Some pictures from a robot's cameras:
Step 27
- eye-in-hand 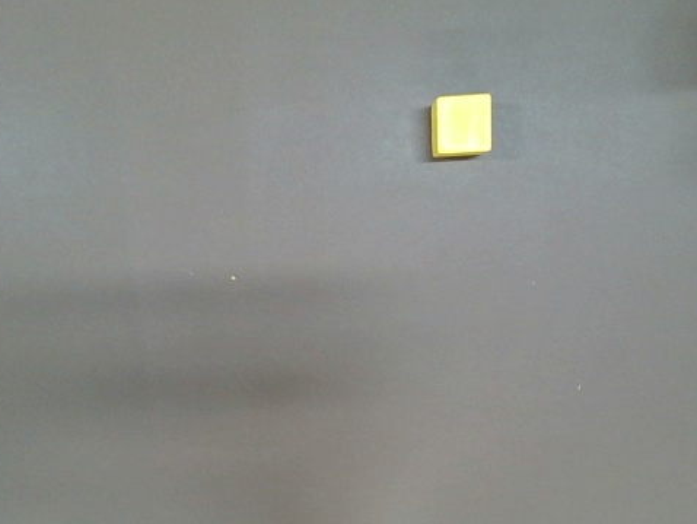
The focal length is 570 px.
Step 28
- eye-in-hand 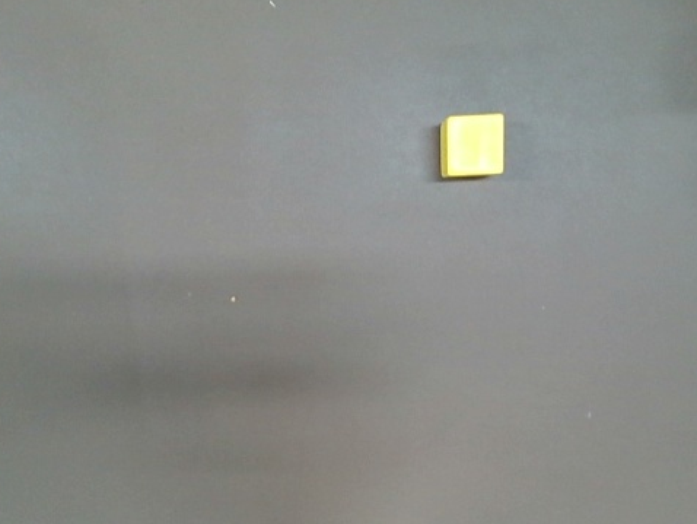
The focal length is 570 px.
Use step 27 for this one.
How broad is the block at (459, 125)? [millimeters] Around 55 millimeters across.
